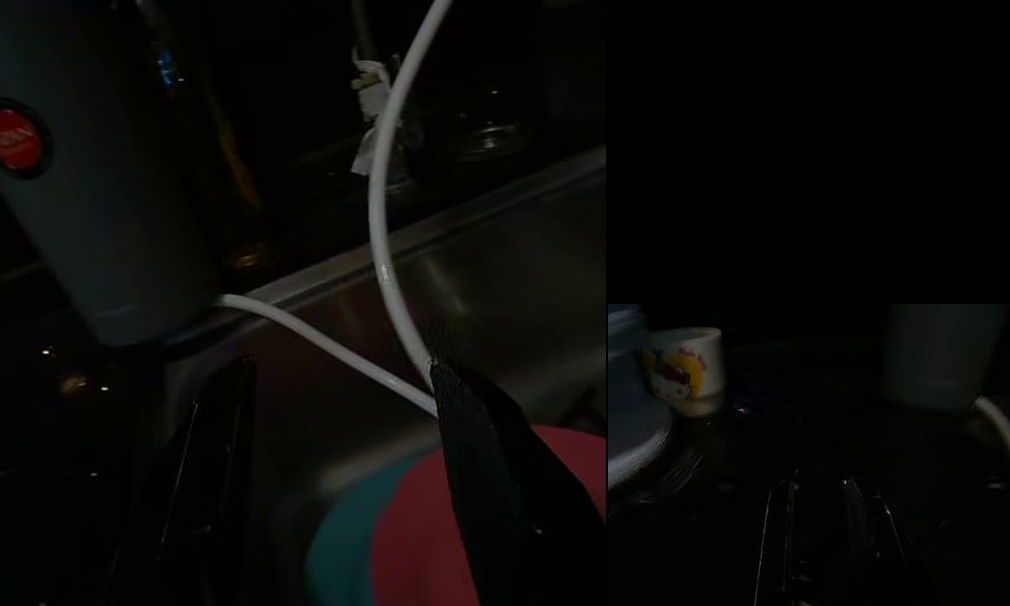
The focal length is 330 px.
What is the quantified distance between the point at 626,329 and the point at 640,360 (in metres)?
0.117

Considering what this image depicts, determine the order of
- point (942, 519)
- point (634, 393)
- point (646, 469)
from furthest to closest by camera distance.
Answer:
point (634, 393), point (646, 469), point (942, 519)

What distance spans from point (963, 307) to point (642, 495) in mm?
313

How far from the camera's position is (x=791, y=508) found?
9.9 cm

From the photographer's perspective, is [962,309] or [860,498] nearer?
[860,498]

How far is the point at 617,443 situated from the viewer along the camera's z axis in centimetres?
26.3

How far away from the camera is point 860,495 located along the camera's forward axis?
9.8 cm

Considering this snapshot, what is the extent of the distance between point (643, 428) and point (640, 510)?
97 millimetres

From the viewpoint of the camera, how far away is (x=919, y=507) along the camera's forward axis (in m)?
0.221

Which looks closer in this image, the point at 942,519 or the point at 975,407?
the point at 942,519

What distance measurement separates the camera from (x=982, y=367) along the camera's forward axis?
1.127 ft

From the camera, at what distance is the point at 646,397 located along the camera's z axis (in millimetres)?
341

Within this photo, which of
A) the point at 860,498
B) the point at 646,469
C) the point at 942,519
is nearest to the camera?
the point at 860,498

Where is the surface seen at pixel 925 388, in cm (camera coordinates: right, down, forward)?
(12.1, -6.9, 34.5)

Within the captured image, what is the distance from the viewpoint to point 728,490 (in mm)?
238

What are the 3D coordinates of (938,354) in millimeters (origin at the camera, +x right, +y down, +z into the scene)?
(126, -99, 324)

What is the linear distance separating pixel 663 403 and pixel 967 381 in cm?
31.4

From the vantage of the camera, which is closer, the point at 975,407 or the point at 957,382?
the point at 957,382

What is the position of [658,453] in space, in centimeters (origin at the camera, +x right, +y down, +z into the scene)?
(-13.0, -0.1, 27.5)

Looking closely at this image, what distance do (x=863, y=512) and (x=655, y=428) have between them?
0.248 metres

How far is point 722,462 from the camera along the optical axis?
27.0cm

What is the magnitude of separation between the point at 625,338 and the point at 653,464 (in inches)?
3.91

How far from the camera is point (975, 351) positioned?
32.5cm
